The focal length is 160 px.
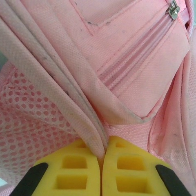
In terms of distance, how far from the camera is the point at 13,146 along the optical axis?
8.6cm

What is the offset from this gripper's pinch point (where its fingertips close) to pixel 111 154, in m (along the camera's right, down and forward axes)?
(0.004, -0.004, -0.024)

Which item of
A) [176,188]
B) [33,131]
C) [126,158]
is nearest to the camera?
[176,188]

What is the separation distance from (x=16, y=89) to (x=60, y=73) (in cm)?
2.9

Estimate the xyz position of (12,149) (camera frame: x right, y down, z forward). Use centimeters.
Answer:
(-4.7, 2.8, 8.6)

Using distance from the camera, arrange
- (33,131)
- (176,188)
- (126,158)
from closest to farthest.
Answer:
(176,188) < (126,158) < (33,131)

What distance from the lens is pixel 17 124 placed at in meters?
0.087

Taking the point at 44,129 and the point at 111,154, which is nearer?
the point at 111,154

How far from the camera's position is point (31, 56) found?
68 millimetres

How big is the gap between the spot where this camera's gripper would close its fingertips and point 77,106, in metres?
0.034

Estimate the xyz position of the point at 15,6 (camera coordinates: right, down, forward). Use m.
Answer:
(-0.033, -0.037, 0.064)

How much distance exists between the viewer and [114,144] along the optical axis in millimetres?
81

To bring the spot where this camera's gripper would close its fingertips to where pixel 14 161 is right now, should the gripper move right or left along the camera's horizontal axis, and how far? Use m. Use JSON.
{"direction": "left", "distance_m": 0.048}

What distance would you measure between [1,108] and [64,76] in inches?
1.55

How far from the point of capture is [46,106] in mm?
87

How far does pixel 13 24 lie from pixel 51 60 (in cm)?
2.0

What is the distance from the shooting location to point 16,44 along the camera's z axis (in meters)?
0.065

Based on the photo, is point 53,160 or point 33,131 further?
point 33,131

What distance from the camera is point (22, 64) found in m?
0.068

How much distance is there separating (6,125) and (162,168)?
78 mm

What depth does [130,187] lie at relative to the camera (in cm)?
5.9

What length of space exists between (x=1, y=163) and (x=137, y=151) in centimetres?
7.2

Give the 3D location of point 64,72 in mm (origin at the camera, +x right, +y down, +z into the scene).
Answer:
(-16, -12, 76)

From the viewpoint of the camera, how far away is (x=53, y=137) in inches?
3.68
